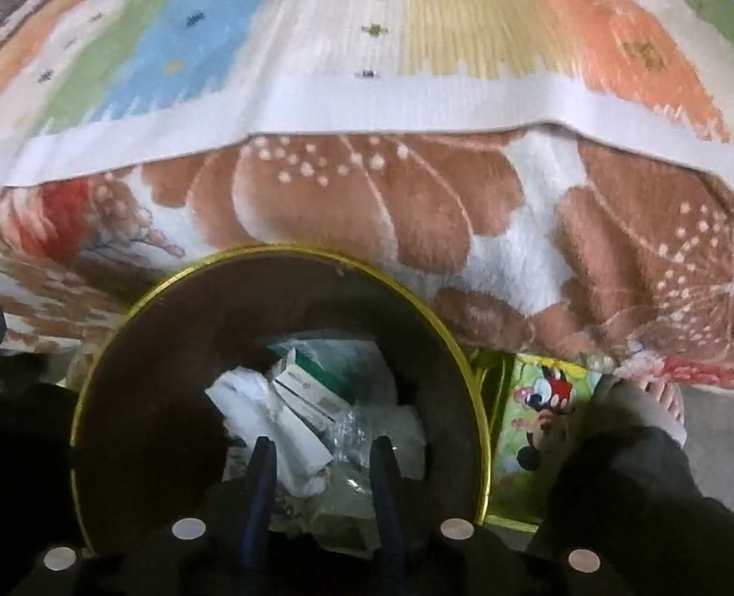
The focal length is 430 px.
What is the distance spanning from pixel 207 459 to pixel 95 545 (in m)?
0.160

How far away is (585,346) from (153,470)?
0.327 meters

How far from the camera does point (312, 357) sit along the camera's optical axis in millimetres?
348

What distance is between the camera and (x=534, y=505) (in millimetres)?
400

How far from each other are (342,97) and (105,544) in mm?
292

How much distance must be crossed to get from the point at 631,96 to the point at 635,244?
0.301 ft

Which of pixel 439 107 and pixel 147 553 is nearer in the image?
pixel 147 553

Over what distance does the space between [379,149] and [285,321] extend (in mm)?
163

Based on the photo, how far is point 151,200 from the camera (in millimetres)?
219

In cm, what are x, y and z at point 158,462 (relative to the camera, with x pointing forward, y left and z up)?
(28.4, 15.9, -12.5)

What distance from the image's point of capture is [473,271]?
21.9 centimetres

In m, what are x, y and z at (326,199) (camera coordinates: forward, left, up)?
(0.208, 0.019, 0.049)

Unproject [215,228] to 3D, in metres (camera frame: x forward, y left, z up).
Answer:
(0.228, 0.084, 0.040)

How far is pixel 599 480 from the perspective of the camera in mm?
237

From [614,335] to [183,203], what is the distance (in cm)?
27.1

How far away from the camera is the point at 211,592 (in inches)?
2.24

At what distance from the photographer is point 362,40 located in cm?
22.6

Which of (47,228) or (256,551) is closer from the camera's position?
(256,551)

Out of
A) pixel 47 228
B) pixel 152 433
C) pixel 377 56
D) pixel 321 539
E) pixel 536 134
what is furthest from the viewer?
pixel 321 539

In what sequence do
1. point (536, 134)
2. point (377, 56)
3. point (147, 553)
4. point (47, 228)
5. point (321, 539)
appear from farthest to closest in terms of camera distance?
point (321, 539) > point (47, 228) > point (377, 56) > point (536, 134) > point (147, 553)

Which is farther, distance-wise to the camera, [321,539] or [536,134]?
[321,539]

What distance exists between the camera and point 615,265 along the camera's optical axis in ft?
0.641

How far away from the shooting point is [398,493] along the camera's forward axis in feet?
0.286
